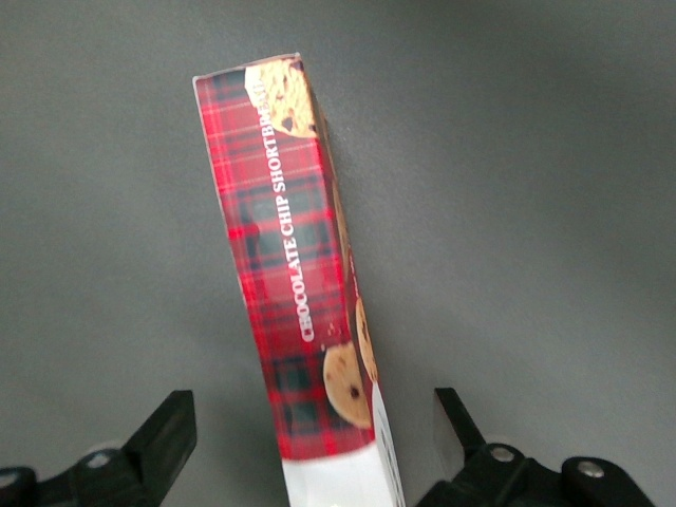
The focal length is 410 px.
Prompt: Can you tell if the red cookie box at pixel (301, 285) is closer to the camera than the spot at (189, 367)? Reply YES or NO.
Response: YES

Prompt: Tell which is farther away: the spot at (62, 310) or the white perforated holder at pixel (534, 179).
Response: not in frame

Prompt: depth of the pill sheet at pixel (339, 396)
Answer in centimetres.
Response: no pill sheet visible

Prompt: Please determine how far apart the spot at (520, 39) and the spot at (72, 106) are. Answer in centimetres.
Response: 24.8 cm

